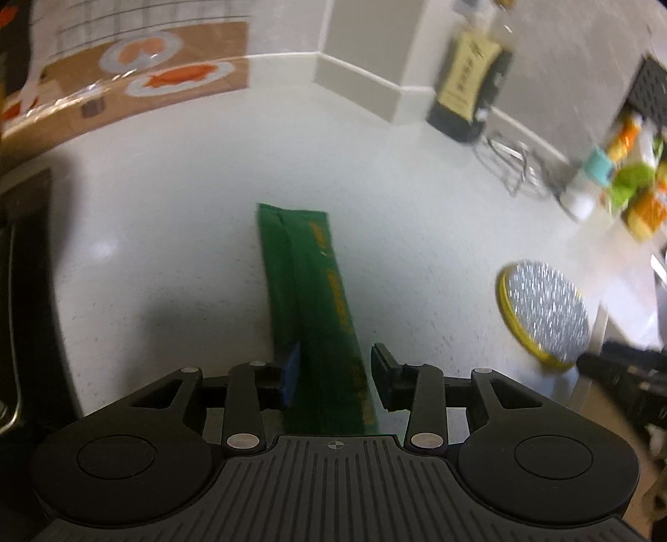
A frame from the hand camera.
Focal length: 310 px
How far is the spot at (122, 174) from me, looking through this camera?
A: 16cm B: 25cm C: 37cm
B: 25cm
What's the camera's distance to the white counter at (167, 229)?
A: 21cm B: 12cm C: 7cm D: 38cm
A: 21cm
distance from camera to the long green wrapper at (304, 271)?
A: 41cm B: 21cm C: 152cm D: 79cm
B: 21cm
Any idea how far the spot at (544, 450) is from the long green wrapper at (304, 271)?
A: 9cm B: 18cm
B: 18cm
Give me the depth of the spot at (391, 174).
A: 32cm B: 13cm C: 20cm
A: 32cm
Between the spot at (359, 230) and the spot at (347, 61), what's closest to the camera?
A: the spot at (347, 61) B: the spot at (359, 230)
B: the spot at (359, 230)
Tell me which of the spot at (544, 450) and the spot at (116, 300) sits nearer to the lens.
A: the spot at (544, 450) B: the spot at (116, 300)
A: the spot at (544, 450)
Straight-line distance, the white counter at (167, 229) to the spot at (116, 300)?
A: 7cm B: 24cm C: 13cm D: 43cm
A: 7cm
